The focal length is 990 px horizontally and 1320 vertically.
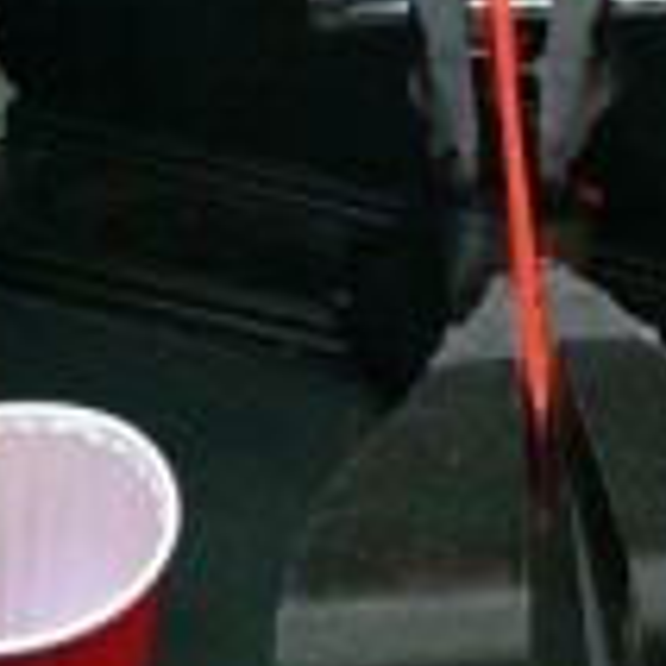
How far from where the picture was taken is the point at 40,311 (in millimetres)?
672

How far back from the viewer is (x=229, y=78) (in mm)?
852

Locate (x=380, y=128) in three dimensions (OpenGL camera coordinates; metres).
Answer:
(0.041, 0.131, -0.841)

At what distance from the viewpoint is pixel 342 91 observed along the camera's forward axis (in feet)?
2.745

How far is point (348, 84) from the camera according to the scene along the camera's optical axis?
0.833m

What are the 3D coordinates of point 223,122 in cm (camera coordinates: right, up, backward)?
(-9.2, 13.7, -86.7)

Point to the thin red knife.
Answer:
(518, 172)

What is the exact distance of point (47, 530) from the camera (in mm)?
393

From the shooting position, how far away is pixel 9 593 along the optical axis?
0.393 metres

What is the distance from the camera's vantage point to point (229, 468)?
22.87 inches

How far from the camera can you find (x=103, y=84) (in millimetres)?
876
